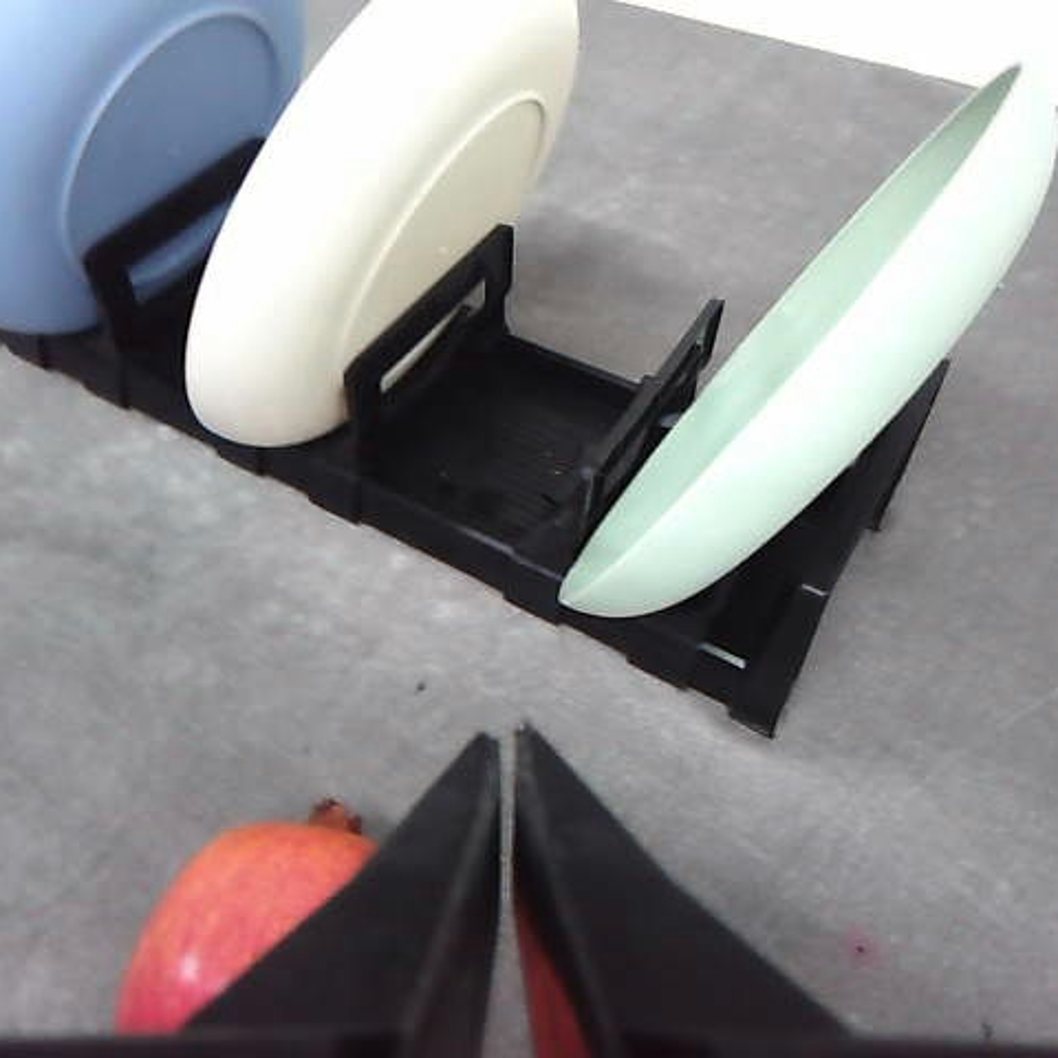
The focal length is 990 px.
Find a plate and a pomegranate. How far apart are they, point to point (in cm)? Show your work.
Plate: at (873, 314), depth ≈ 21.3 cm
Pomegranate: at (247, 891), depth ≈ 23.1 cm
Offset across the image ≈ 18.9 cm
Depth offset = 23.1 - 21.3 = 1.8 cm
Total distance = √(offset across the image² + depth offset²) = √(18.9² + 1.8²) = 19.0 cm
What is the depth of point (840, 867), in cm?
30.7
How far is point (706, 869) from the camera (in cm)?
30.7
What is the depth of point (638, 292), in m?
0.49
